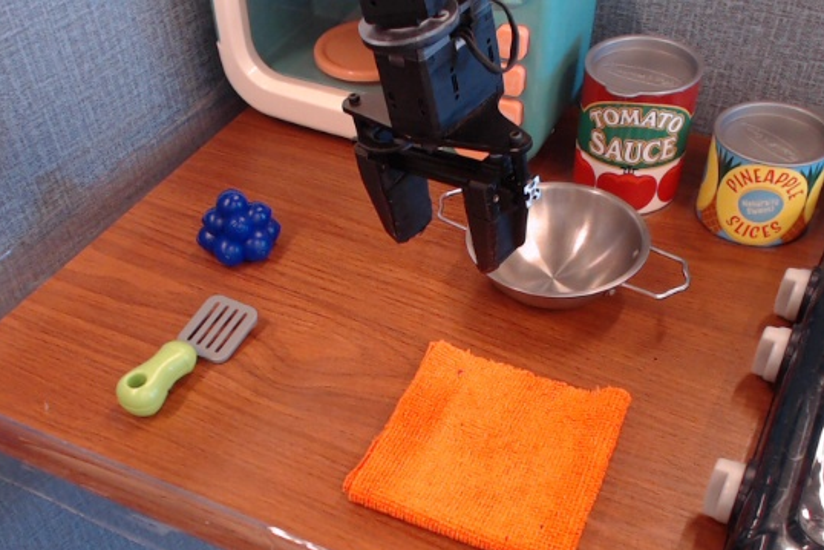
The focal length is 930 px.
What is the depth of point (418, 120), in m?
0.380
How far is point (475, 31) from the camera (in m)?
0.374
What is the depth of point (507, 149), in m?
0.364
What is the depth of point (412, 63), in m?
0.361
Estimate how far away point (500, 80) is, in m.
0.396
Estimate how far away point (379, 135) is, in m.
0.416
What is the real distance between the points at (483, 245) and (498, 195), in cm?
2.7
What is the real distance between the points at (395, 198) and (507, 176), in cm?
7.0
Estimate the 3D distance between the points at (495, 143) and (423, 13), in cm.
5.6
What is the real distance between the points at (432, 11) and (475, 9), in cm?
2.8
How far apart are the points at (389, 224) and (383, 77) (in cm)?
8.0
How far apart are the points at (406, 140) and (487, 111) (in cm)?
3.6
